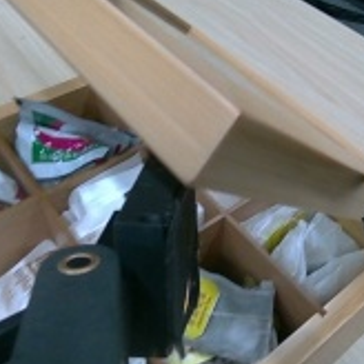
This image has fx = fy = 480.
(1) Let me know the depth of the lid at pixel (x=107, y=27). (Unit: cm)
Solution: About 7.7 centimeters from the camera.
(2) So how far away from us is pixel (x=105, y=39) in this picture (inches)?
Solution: Roughly 3.0 inches.
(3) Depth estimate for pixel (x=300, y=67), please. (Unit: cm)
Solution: 46.4 centimeters, roughly.
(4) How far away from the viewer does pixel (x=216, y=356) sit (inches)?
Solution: Depth: 9.1 inches.
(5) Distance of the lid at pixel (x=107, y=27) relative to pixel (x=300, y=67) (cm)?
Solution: I get 41.8 centimeters.
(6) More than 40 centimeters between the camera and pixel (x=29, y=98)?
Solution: No.
